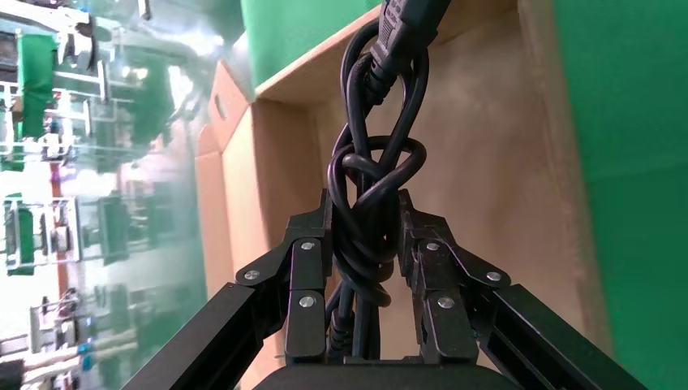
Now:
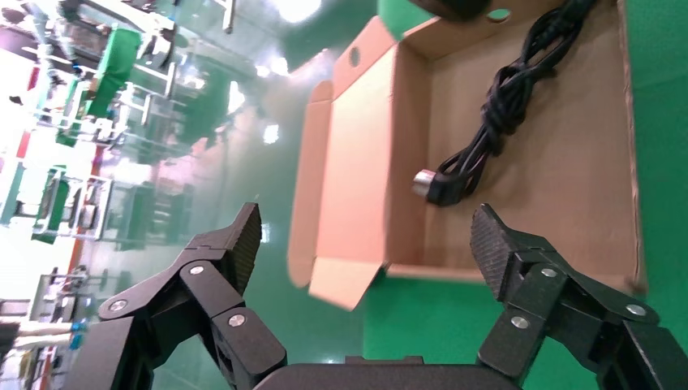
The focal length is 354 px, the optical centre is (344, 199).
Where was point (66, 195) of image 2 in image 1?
[32, 223]
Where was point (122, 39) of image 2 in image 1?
[33, 46]
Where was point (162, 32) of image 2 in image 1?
[78, 27]
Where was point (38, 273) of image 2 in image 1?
[27, 307]
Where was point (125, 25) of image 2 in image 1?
[32, 28]
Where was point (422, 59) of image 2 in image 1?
[297, 111]
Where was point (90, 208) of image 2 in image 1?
[61, 230]
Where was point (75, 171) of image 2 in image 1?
[34, 196]
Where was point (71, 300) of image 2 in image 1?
[71, 324]
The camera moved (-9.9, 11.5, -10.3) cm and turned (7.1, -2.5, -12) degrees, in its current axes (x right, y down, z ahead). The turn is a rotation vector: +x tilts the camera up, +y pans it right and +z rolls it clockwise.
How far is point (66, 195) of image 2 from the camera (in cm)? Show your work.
Same point in image 1: (32, 223)
Lens distortion: small
Without the rotation = (32, 223) rotated by (-7.1, 2.5, 12) degrees = (54, 203)
Shift in x = 54 - 66 = -12 px
Pixels from centre = 54 - 344 = -290 px
Depth = (focal length · move right - pixels from centre · move ahead) / shift = (354 · (-9.9) - (-290) · (-10.3)) / (-12) = (-3504.6 - 2987) / (-12) = -6491.6 / (-12) = 541.0 cm
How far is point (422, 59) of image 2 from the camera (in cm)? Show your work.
Same point in image 1: (297, 111)
Lens distortion: small
Without the rotation = (297, 111) rotated by (-7.1, 2.5, 12) degrees = (328, 150)
Shift in x = 328 - 422 = -94 px
Pixels from centre = 328 - 344 = -16 px
Depth = (focal length · move right - pixels from centre · move ahead) / shift = (354 · (-9.9) - (-16) · (-10.3)) / (-94) = (-3504.6 - 164.8) / (-94) = -3669.4 / (-94) = 39.0 cm
